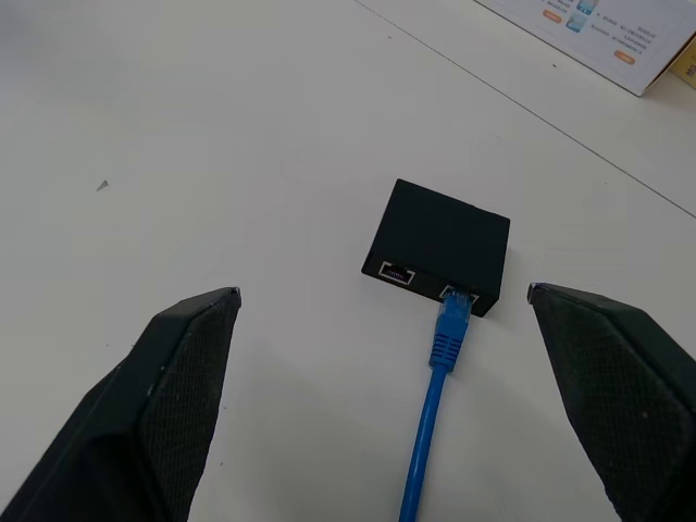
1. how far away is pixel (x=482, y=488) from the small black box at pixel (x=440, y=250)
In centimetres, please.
9.0 cm
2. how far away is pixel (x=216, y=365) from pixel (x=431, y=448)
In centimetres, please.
10.3 cm
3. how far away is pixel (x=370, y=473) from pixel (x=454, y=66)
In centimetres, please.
27.0 cm
